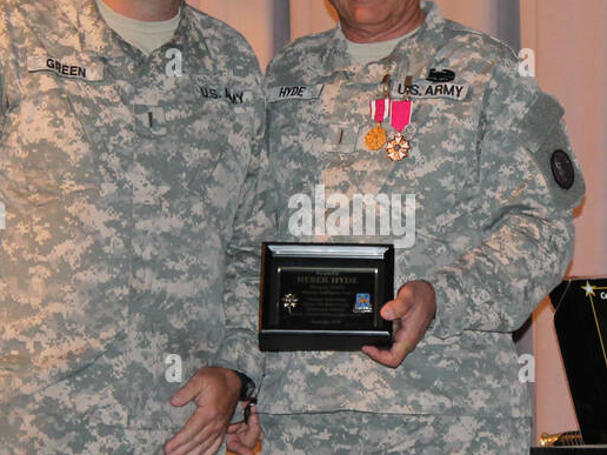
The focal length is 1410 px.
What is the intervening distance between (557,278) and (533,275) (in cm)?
7

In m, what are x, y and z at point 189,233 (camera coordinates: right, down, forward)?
(-0.19, 0.01, 2.35)

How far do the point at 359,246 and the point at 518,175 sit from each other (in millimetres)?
353

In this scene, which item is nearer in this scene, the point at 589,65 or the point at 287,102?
the point at 287,102

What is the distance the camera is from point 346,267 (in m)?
2.17

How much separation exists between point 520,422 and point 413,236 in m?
0.36

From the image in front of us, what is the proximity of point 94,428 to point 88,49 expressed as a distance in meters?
0.64

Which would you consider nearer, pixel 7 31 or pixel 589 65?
pixel 7 31

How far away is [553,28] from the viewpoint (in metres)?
3.70

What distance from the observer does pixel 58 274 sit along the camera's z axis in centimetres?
228

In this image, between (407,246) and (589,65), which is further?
(589,65)

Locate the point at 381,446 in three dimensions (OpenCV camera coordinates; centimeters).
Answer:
(13, 35, 227)

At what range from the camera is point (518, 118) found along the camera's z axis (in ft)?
7.82

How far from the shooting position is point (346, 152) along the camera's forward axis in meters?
2.40

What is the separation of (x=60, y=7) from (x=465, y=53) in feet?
2.30

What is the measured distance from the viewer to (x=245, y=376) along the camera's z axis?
7.80 ft

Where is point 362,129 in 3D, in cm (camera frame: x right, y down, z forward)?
(10, -17, 240)

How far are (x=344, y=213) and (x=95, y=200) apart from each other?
41cm

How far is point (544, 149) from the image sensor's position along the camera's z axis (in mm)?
2379

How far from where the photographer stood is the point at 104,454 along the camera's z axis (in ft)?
7.32

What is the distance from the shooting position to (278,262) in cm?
218
